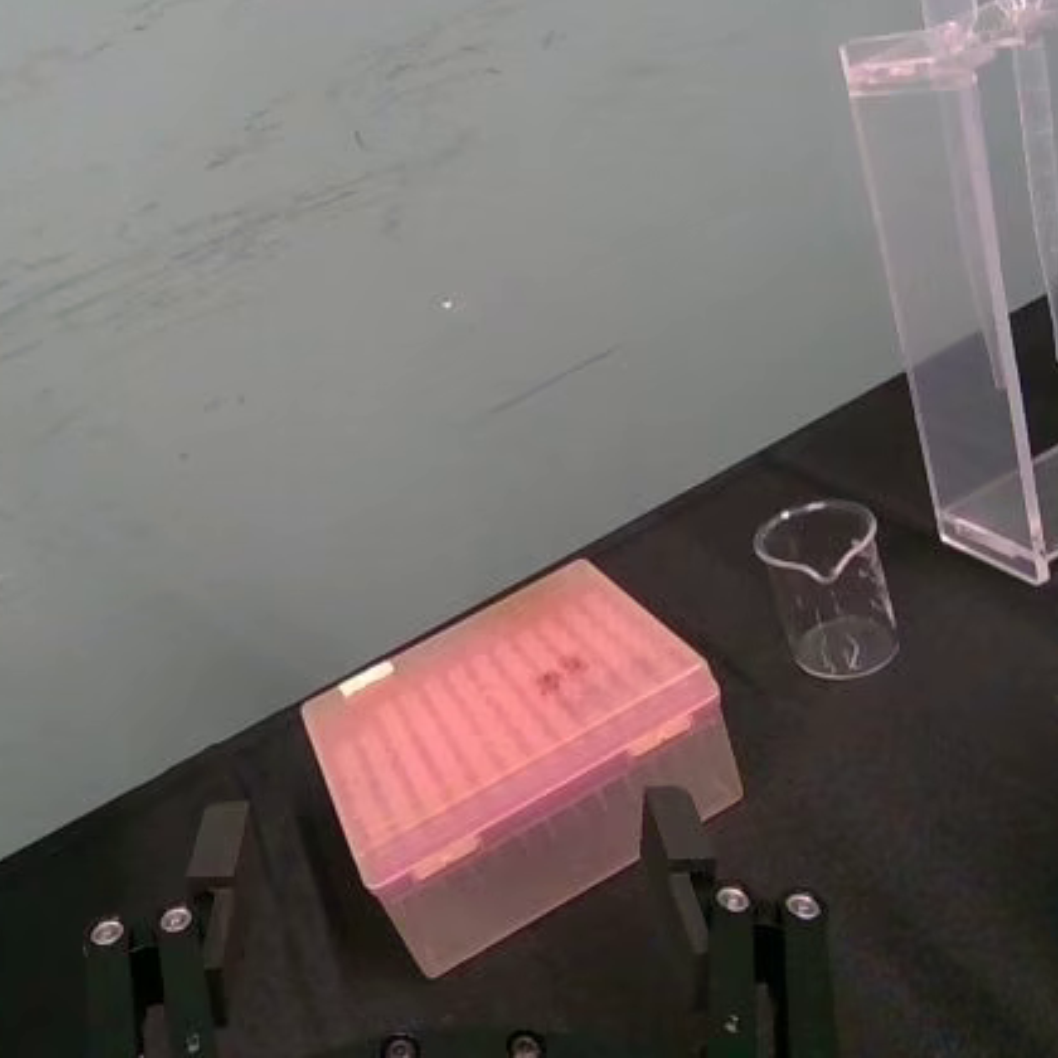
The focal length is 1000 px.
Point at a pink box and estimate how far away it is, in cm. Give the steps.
Pixel: (507, 731)
Endpoints: (351, 851), (707, 661)
Apparent size = √((707 - 351)² + (851 - 661)²) = 404 px
True size ≈ 11.8 cm
Depth = focal length × true size / apparent size = 1000 × 11.8 / 404 = 29.2 cm
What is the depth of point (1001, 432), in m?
0.317
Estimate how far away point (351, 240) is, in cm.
63.8
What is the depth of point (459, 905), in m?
0.291
